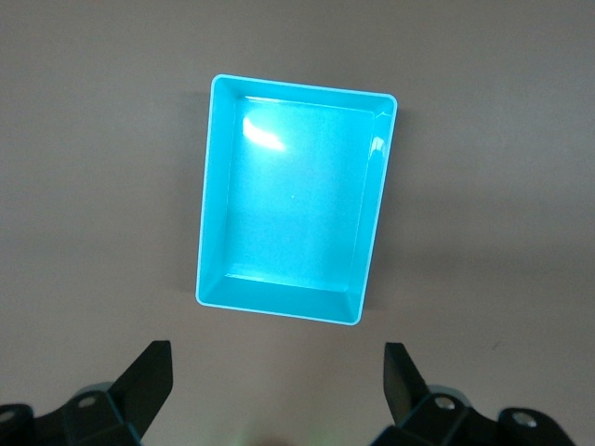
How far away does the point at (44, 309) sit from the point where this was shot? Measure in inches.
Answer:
25.4 in
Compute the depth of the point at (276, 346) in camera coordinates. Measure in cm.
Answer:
64.3 cm
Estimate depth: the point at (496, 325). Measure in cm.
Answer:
62.2 cm
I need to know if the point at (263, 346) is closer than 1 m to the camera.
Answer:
yes
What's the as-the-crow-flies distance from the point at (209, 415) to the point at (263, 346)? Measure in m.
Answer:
0.182 m
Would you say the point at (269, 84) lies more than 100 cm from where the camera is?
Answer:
no
